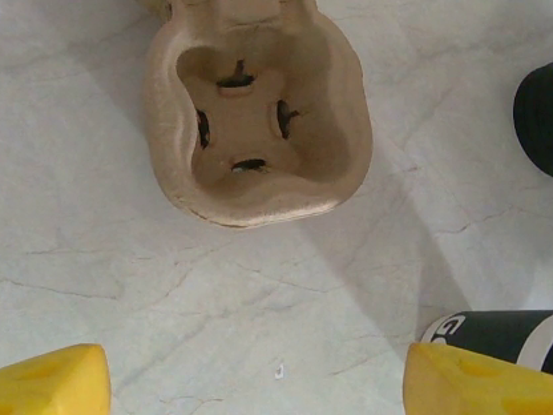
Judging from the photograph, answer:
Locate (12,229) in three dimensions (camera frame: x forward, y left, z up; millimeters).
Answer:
(276, 143, -12)

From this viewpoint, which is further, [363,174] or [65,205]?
[65,205]

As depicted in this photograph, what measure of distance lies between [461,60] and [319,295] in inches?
7.93

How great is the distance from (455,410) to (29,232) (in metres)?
0.26

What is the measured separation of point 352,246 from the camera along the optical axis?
33.9 cm

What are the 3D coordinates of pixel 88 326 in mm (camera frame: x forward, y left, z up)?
(285, 103, -65)

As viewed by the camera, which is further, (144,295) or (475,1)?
(475,1)

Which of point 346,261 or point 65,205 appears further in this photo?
point 346,261

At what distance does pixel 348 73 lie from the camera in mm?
261

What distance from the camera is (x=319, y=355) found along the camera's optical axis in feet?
1.07

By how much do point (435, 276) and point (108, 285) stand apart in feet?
0.69

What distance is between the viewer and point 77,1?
0.975 feet

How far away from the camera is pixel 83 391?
3.21 inches

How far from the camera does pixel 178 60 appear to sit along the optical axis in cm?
24.0

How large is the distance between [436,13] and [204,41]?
21.0 centimetres

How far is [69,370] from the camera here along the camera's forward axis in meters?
0.08

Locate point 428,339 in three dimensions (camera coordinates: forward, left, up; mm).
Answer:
(342, -96, -84)

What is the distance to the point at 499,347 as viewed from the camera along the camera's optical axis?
267mm

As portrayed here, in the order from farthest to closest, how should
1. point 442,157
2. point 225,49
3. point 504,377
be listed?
1. point 442,157
2. point 225,49
3. point 504,377

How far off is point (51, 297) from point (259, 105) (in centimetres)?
15.5

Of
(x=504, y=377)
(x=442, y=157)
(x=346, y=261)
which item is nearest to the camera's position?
(x=504, y=377)

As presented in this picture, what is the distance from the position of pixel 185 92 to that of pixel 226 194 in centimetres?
5.1

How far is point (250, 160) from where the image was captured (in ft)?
0.93
